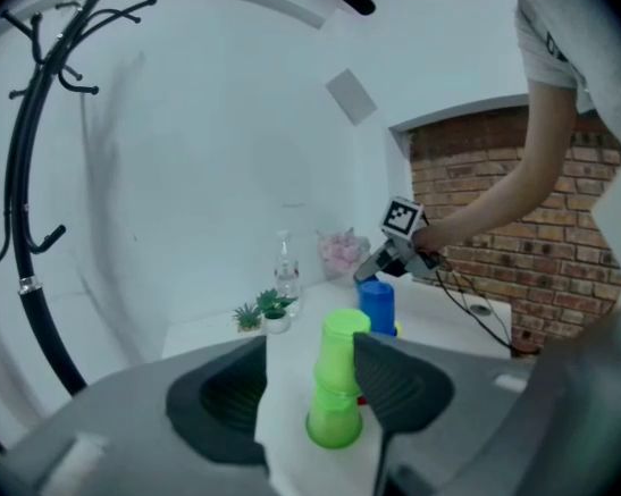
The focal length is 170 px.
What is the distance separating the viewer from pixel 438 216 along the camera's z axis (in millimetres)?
660

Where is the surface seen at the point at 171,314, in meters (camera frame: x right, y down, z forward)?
(-0.383, 0.186, 0.375)

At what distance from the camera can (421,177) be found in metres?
0.691

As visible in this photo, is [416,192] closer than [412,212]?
No

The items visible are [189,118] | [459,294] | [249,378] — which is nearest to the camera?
[249,378]

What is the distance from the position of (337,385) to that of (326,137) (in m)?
0.770

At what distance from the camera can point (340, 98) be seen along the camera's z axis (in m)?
0.630

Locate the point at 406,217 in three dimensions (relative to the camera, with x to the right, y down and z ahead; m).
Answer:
(0.174, -0.056, 0.285)

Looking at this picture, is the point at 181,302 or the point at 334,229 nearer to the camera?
the point at 181,302

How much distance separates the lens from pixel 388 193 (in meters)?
0.656

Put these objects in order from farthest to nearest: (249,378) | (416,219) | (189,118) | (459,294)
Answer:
(459,294) > (189,118) > (416,219) > (249,378)

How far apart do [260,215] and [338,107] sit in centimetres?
63.9

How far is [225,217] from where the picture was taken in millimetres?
452

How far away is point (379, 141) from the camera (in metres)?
0.639

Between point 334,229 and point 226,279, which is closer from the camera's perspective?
point 226,279

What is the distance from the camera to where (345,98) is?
0.619m

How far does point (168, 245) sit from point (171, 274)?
0.076 m

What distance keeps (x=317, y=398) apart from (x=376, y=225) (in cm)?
68.7

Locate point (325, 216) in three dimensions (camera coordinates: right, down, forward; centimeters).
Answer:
(5.8, -12.5, 66.2)

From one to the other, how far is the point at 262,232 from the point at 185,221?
0.226 meters

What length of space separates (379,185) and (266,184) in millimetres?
468

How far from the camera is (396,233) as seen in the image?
0.963 feet

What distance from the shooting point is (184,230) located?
39.0 centimetres
